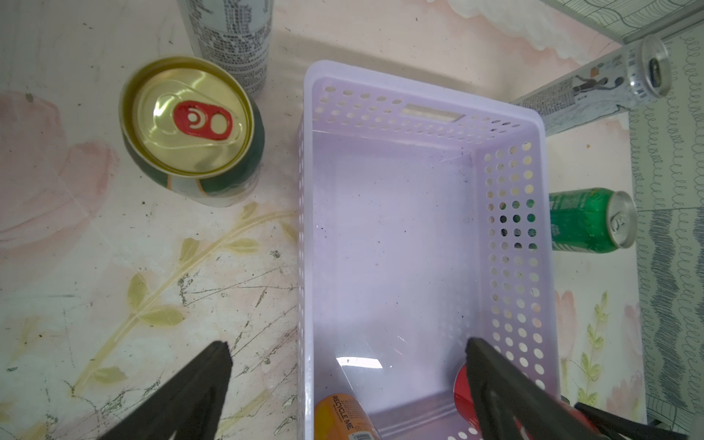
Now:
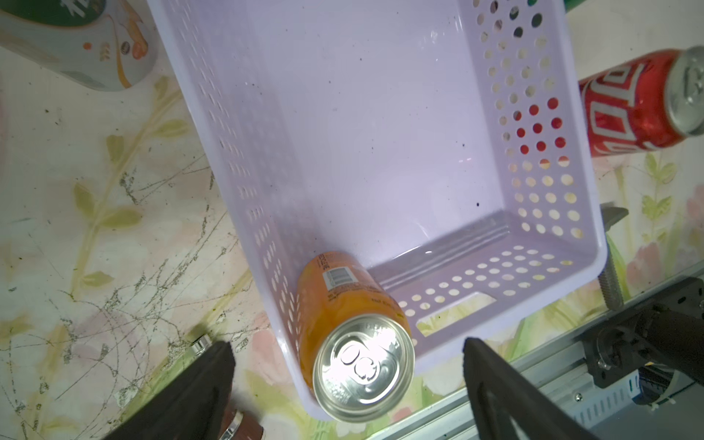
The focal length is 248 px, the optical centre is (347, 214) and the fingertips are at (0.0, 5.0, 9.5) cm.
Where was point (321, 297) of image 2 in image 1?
out of view
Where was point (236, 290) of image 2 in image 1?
[242, 414]
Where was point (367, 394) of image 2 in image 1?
out of view
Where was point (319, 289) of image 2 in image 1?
out of view
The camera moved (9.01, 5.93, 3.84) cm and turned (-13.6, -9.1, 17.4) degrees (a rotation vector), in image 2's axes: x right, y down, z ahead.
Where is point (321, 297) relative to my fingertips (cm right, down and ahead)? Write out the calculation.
Same point in image 1: out of view, so can't triangulate
Estimated depth ≈ 14.4 cm
Right of the camera ≈ -1.5 cm
Down from the camera ≈ 4.5 cm
From the fingertips = (right, down, depth) - fingertips = (-1.5, 4.5, 14.4) - (0.0, 5.0, 9.5) = (-1.5, -0.5, 4.9) cm
Between the fingers? no
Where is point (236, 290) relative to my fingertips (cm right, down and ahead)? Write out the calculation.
Same point in image 1: (242, 414)
Lens distortion: small
Without the rotation = (242, 414) rotated by (13.6, 9.1, -17.4) degrees = (341, 339)
Disparity in x = 341 - 236 = 105 px
Pixels from centre = 341 - 347 = -6 px
Depth = (focal length * move right - pixels from centre * move ahead) / disparity = (248 * 9.01 - (-6) * 3.84) / 105 = (2234.48 - (-23.04)) / 105 = 2257.52 / 105 = 21.5 cm
Right of the camera ≈ -9.6 cm
Down from the camera ≈ 6.1 cm
From the fingertips = (right, down, depth) - fingertips = (-9.6, 6.1, 21.5) - (0.0, 5.0, 9.5) = (-9.6, 1.1, 12.0) cm
Between the fingers? no
